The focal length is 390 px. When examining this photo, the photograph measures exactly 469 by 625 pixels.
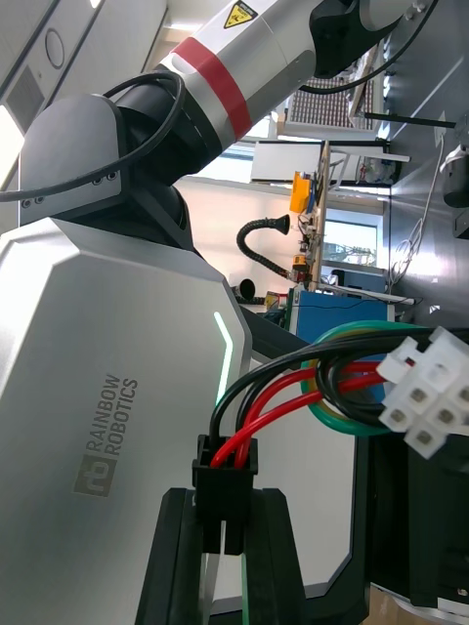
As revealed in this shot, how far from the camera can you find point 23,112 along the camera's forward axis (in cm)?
255.2

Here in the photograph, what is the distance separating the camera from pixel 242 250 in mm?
3417

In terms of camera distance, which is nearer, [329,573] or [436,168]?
[329,573]

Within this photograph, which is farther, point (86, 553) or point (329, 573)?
point (329, 573)

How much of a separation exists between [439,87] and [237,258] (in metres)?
2.022

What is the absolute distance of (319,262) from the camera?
2934 mm

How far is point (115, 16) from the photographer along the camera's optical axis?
3.323 meters

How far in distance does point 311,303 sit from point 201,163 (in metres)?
2.436

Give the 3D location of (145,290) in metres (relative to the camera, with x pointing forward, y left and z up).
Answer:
(0.217, 0.047, 0.013)

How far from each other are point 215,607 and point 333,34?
40.1 cm

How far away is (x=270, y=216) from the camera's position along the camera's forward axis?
3.771 meters

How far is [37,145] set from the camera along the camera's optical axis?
1.014 ft

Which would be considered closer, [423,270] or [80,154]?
[80,154]

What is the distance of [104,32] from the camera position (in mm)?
3209

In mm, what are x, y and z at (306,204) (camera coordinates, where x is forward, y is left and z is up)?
(3395, -683, 966)

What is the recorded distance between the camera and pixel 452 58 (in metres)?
2.501

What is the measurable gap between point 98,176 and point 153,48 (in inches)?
187.09

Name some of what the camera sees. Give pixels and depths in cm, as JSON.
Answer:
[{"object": "small black plug", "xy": [224, 483], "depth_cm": 8.8}]
